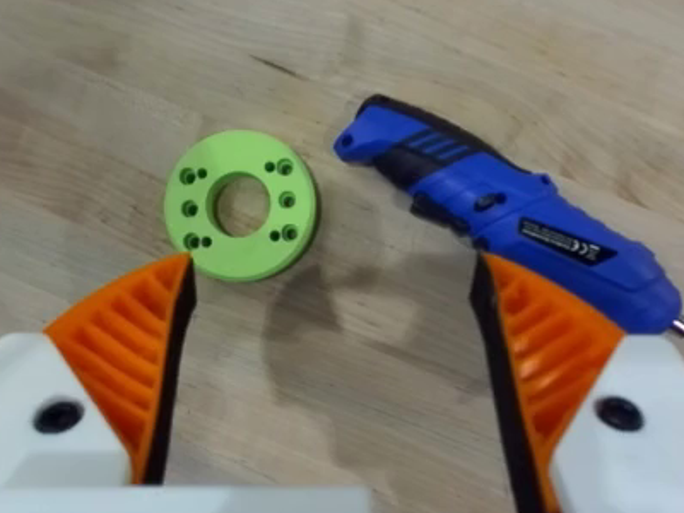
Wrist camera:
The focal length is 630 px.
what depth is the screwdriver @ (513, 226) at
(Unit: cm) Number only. 32.7
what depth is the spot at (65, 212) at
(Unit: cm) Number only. 37.8
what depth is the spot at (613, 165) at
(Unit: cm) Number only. 36.3
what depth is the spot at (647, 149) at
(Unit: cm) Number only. 36.2
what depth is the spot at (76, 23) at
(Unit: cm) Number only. 38.0
